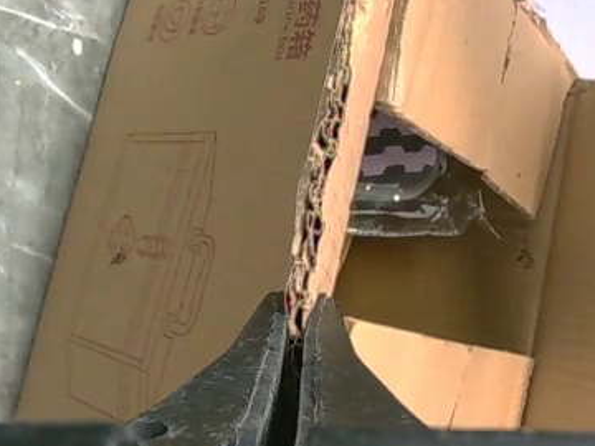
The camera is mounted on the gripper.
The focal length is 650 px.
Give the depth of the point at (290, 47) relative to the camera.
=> 0.244 m
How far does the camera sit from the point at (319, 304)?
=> 0.134 m
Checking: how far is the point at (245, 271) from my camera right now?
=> 0.229 m
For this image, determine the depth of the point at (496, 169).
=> 0.299 m
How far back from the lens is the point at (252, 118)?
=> 0.248 m
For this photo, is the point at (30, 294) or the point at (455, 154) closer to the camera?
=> The point at (455, 154)
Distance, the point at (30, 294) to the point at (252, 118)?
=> 0.163 m
